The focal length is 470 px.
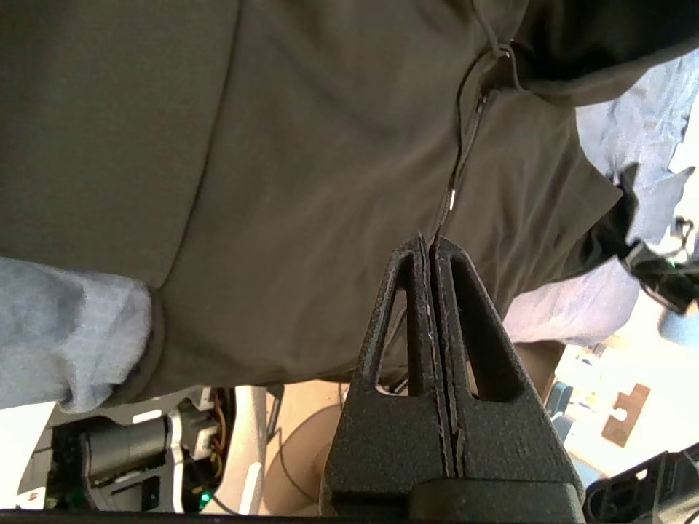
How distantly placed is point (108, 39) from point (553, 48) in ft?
1.207

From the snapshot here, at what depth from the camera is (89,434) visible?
73.4cm

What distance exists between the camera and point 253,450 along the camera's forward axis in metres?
0.934

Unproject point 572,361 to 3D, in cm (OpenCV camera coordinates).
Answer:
(70.9, 31.4, 145.0)

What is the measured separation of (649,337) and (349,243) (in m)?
1.613

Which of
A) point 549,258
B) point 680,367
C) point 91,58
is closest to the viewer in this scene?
point 91,58

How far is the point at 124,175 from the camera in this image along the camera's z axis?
8.66 inches

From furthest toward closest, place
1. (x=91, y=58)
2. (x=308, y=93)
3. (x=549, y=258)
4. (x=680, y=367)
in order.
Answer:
1. (x=680, y=367)
2. (x=549, y=258)
3. (x=308, y=93)
4. (x=91, y=58)

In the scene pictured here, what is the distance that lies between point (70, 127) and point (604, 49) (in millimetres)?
405

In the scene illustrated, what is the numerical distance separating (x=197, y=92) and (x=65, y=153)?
0.062m

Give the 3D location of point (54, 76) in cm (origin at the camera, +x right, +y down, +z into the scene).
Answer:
(-11.4, -7.2, 19.2)

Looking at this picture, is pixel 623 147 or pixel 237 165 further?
pixel 623 147

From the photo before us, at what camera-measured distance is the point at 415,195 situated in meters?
0.388

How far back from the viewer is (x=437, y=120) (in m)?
0.373

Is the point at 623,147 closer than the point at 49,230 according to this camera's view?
No

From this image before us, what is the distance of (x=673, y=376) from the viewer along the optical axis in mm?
1542

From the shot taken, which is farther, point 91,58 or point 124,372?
point 124,372

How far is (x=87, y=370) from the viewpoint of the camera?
10.21 inches

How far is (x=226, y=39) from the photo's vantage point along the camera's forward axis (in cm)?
22.8

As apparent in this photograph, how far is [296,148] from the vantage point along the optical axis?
0.281 meters

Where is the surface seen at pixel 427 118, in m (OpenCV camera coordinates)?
(0.060, -0.111, 0.362)

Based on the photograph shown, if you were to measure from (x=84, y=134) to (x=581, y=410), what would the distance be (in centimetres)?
172.4

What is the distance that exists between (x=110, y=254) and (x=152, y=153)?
51 mm
